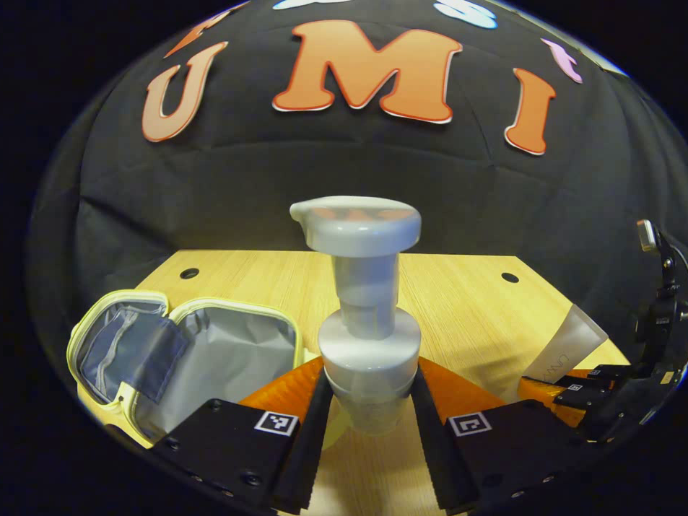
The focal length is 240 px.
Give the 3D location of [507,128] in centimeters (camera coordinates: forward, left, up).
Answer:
(39.0, -40.4, 38.9)

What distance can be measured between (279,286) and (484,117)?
67.1 cm

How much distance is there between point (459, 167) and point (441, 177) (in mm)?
56

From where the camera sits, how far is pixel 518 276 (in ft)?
1.795

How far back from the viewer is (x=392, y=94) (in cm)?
36.1

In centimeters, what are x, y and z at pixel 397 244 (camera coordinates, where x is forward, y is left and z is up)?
(6.8, -1.6, 0.5)

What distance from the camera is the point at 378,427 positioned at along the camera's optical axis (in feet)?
0.399

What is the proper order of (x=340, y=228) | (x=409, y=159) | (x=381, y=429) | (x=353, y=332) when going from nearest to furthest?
(x=340, y=228), (x=353, y=332), (x=381, y=429), (x=409, y=159)

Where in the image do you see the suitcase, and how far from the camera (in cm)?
[199, 367], 26.9 cm

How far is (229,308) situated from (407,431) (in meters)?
0.325

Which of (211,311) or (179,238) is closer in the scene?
(211,311)

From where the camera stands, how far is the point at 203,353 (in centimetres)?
29.6

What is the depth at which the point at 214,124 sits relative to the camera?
372 mm

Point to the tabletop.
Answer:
(460, 302)

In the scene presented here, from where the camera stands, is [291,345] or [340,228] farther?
[291,345]

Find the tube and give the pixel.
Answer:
(571, 348)

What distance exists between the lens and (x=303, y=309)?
0.435 m

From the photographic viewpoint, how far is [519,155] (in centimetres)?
43.5

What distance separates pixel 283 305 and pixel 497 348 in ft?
1.397

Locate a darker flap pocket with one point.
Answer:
(131, 352)

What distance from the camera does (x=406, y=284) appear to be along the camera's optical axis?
1.664 ft

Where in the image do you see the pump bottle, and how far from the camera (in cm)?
[366, 317], 8.3 cm
